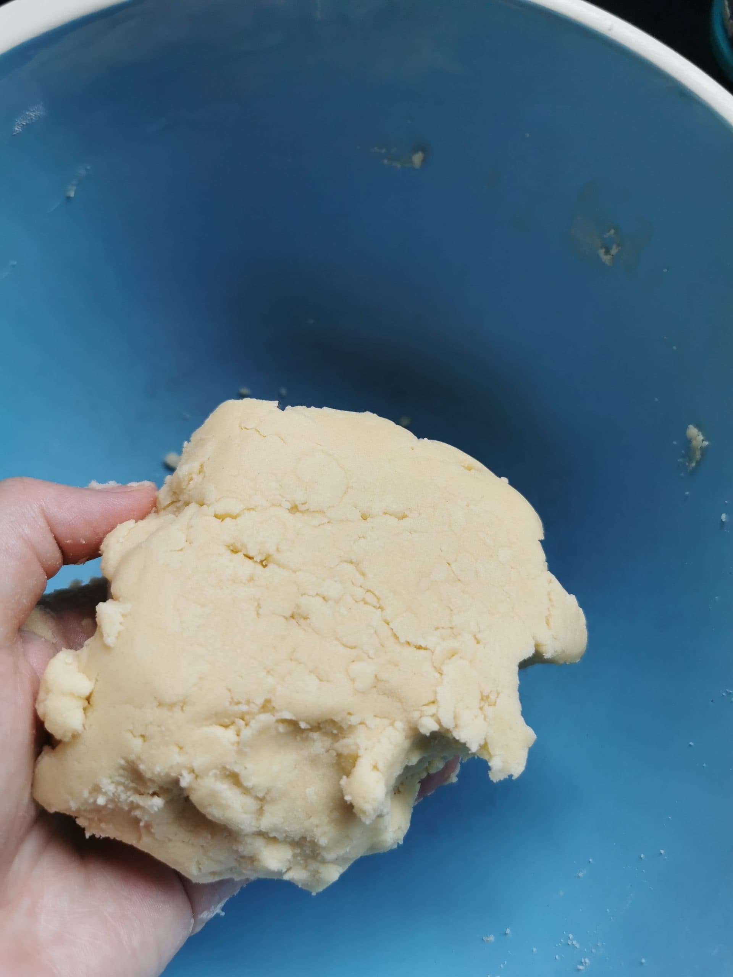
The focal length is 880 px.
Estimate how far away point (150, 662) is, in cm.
20.7
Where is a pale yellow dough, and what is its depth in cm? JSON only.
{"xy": [300, 646], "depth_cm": 21.5}
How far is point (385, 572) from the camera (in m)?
0.224
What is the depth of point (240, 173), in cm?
29.4
